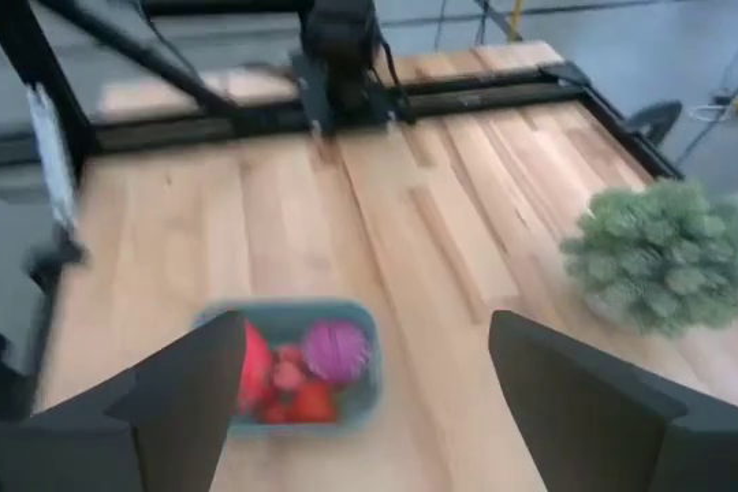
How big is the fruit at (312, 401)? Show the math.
Physical size ≈ 3.2 cm
Opposite edges: (312, 380), (312, 421)
Apparent size = 421 − 380 = 41 px
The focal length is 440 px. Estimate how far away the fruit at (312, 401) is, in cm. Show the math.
Distance = focal length × physical size ÷ apparent size = 440 × 3.2 ÷ 41 = 34.3 cm
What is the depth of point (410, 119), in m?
0.645
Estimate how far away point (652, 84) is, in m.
2.260
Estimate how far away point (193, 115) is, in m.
0.624
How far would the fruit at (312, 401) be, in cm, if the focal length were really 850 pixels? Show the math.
Distance = focal length × physical size ÷ apparent size = 850 × 3.2 ÷ 41 = 66.3 cm
